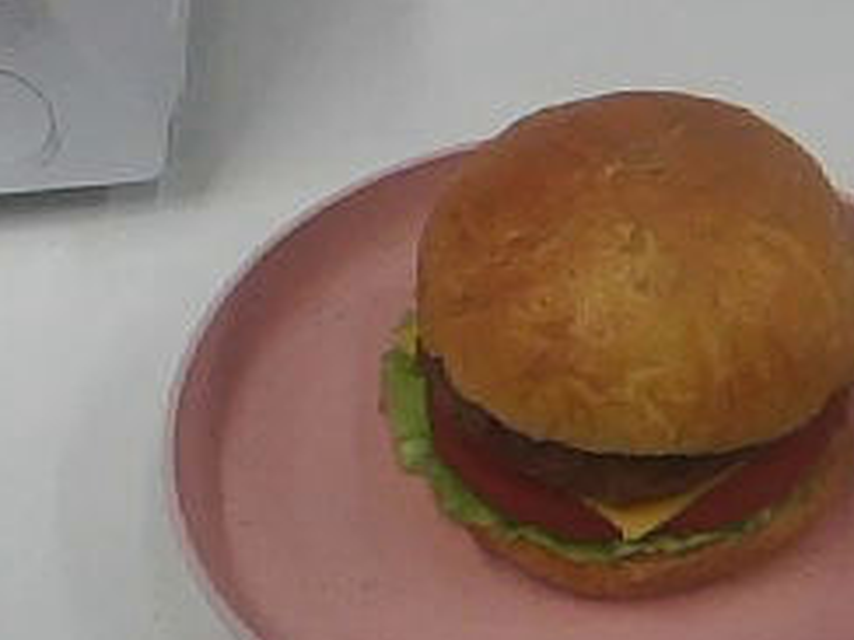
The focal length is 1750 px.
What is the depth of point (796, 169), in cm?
39.3
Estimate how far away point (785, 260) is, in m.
0.374
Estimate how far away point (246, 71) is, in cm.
59.3
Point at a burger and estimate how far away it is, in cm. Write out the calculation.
Location: (635, 344)
Endpoints: (575, 593), (689, 95)
Span in the image = sqrt((689 - 575)^2 + (593 - 95)^2) = 511 px
True span ≈ 11.8 cm
Distance = focal length * true span / span in the image = 1750 * 11.8 / 511 = 40.4 cm
